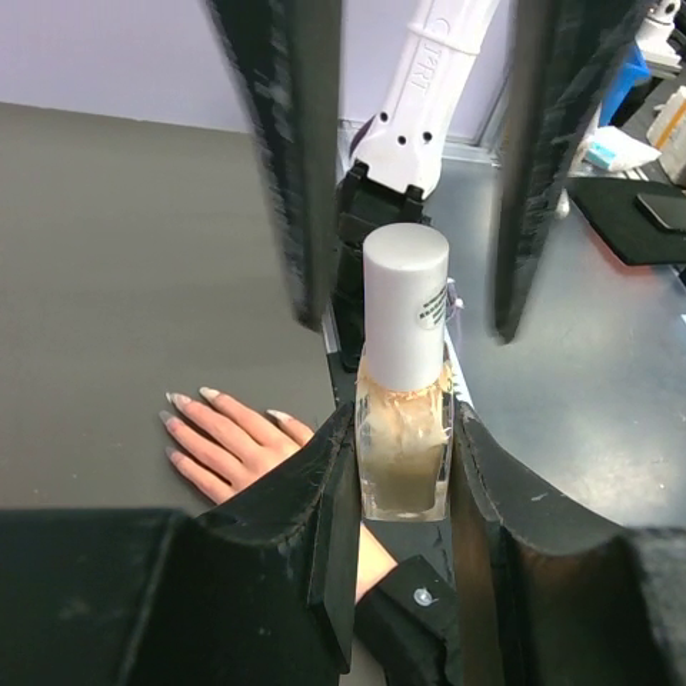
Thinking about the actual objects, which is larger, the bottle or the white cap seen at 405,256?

bottle

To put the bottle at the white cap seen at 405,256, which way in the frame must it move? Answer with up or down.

up

